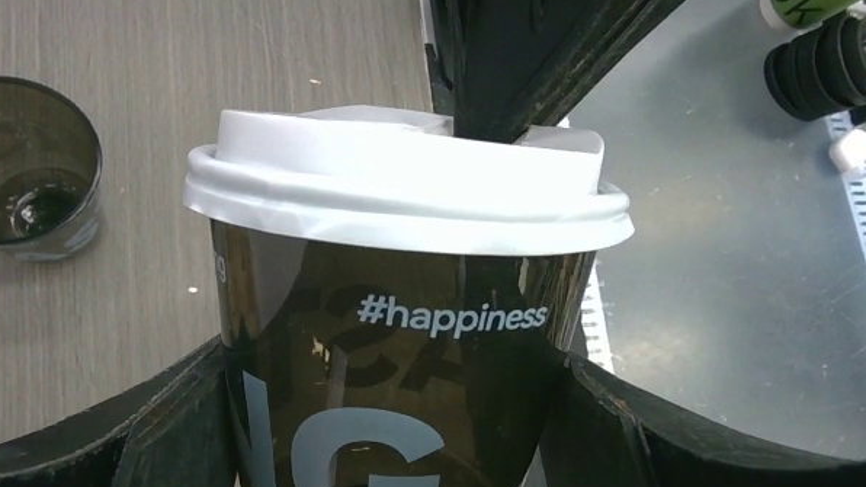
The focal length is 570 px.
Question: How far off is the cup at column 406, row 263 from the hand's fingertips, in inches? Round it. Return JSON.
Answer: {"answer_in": 3}

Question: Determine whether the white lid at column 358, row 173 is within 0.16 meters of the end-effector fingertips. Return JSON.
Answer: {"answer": true}

